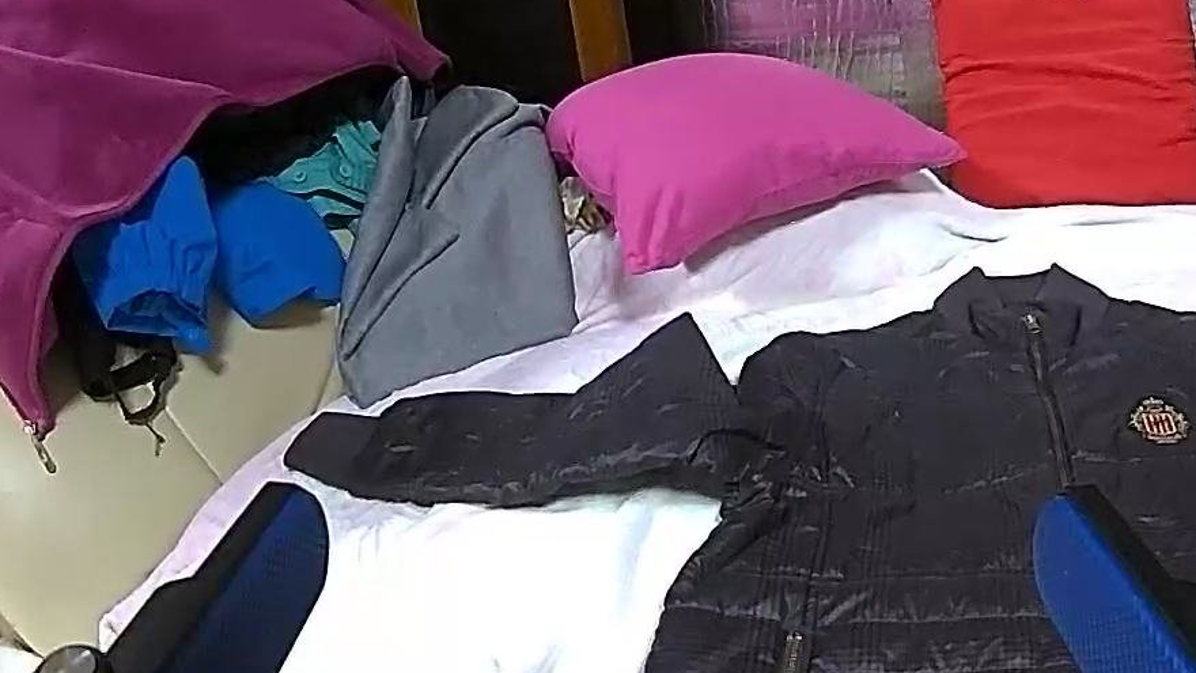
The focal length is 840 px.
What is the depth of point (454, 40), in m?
1.263
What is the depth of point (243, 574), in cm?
8.7
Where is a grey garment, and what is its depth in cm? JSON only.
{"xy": [460, 253], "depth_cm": 89.7}
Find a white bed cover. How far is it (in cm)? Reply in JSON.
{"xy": [468, 664], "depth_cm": 47.2}
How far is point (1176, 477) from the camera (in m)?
0.491
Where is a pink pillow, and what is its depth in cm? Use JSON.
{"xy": [693, 148], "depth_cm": 84.0}
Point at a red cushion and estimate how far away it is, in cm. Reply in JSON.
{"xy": [1071, 87], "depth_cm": 105.6}
